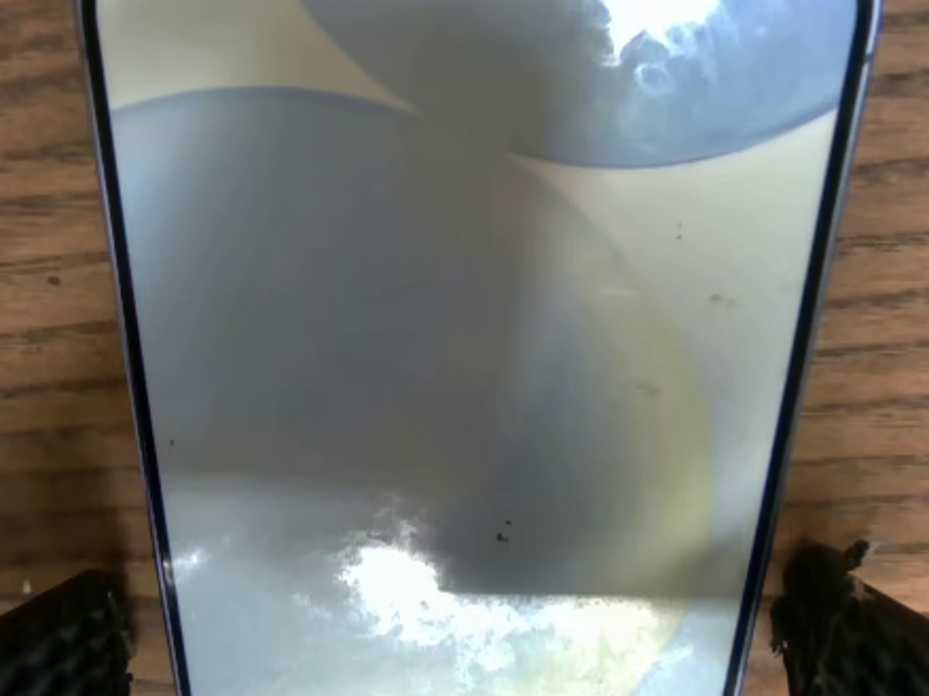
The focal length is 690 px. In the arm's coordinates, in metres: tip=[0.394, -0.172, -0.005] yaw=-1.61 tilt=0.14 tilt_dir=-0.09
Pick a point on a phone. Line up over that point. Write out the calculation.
Phone: at (472, 191)
Going straight down, the gripper lands at: (429, 608)
Offset right in the picture ≈ 0.005 m
Offset up in the picture ≈ 0.057 m
Picture right, in the arm's axes = (cos(yaw), sin(yaw)) = (cos(-1.61), sin(-1.61)) = (-0.039, -0.999)
Picture up, in the arm's axes = (-sin(yaw), cos(yaw)) = (0.999, -0.039)
Move = offset right × picture right + offset up × picture up = 0.005 × (-0.039, -0.999) + 0.057 × (0.999, -0.039) = (0.057, -0.007) m
New position = tip + move = (0.394, -0.172) + (0.057, -0.007) = (0.451, -0.179) m
Distance to move = √(0.057² + (-0.007)²) = 0.057 m
Lined up before moving (within 0.02 m)? 0.057 ≥ 0.02, so no
